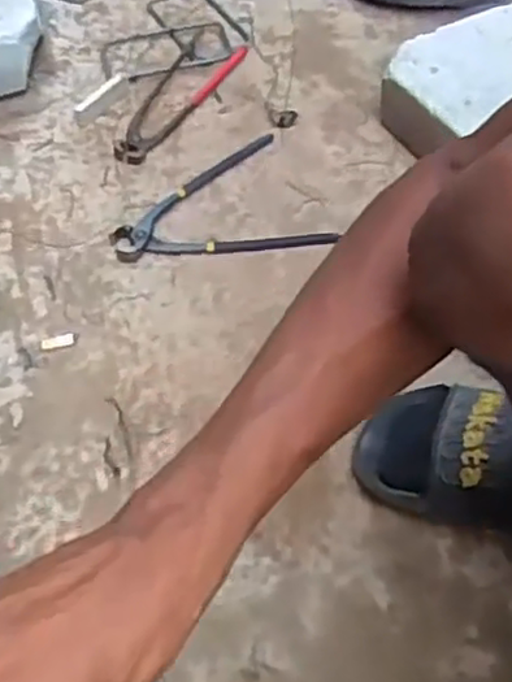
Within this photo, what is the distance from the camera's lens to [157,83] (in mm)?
928

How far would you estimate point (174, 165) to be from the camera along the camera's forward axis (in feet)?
2.791

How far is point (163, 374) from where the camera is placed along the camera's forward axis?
727mm

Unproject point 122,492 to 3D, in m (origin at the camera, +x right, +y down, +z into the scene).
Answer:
(-0.102, 0.117, 0.672)

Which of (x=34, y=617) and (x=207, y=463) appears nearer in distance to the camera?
(x=34, y=617)

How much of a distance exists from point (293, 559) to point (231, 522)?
29.9 cm

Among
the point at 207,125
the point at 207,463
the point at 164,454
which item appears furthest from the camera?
the point at 207,125

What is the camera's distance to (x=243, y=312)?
29.78 inches

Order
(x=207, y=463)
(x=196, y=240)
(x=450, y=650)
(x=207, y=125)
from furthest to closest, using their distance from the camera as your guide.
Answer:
(x=207, y=125)
(x=196, y=240)
(x=450, y=650)
(x=207, y=463)

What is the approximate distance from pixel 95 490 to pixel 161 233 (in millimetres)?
256

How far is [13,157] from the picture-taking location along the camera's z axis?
0.867 meters

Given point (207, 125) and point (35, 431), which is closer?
point (35, 431)

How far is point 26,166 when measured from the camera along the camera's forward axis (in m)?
0.859

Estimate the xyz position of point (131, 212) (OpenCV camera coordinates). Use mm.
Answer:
(-121, -127, 825)

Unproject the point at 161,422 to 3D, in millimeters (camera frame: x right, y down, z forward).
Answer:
(-77, 67, 708)

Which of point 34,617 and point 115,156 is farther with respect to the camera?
point 115,156

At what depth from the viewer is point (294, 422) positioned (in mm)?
366

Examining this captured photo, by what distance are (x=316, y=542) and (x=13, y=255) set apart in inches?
15.36

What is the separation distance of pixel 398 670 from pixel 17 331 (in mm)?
421

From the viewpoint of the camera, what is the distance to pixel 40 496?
672mm

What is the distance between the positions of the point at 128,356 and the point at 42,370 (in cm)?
7.2

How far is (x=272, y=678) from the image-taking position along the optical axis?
59.4 centimetres

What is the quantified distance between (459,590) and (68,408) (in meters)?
0.343
